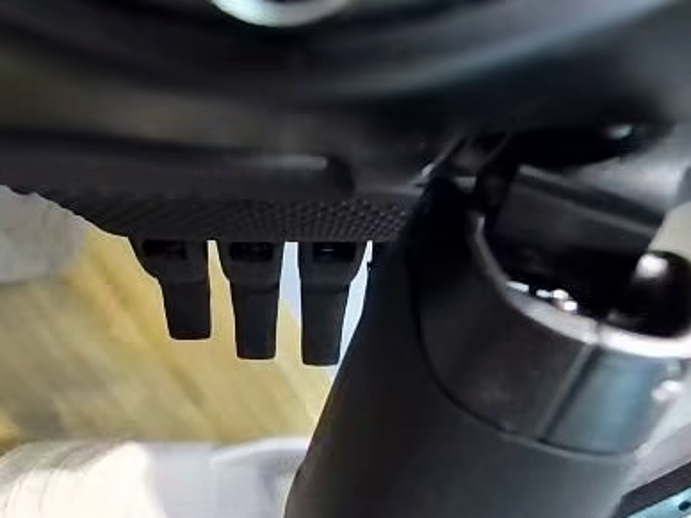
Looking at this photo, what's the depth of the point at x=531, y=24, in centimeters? Maybe 4.4 centimeters.
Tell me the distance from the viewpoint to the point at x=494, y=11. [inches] 1.7 inches or so.
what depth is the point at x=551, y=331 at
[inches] Around 1.9 inches.
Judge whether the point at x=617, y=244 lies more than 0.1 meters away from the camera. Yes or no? No
